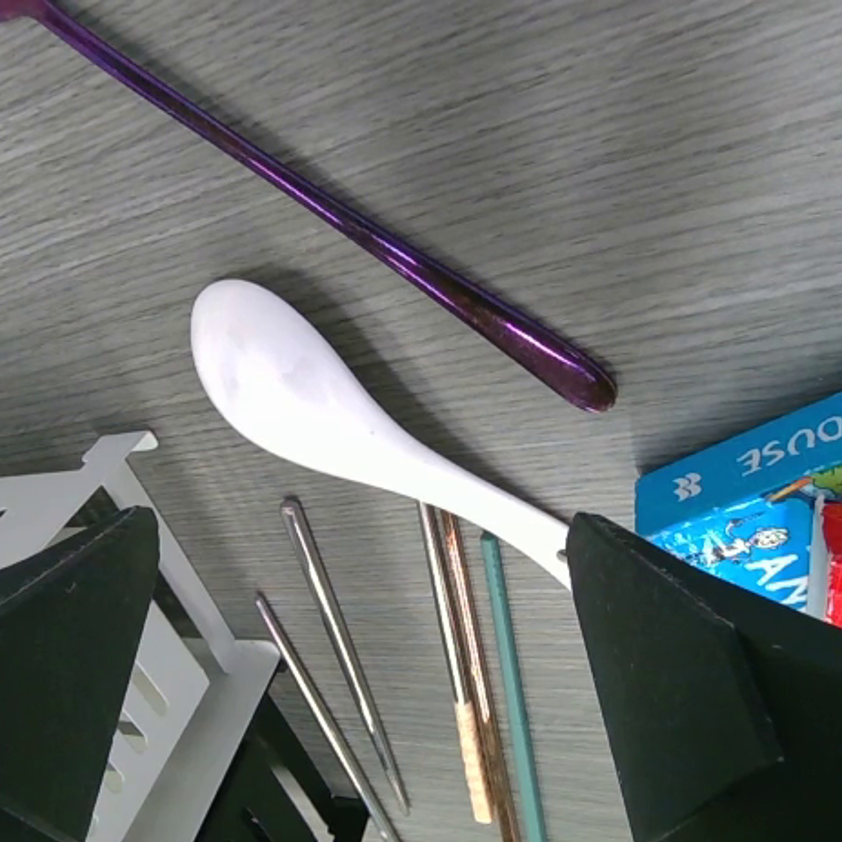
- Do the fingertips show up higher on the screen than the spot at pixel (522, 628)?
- yes
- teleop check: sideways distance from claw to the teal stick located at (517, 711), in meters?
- 0.053m to the right
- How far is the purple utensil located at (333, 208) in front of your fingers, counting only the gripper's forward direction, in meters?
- 0.056m
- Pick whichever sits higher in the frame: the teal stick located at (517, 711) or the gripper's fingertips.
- the gripper's fingertips
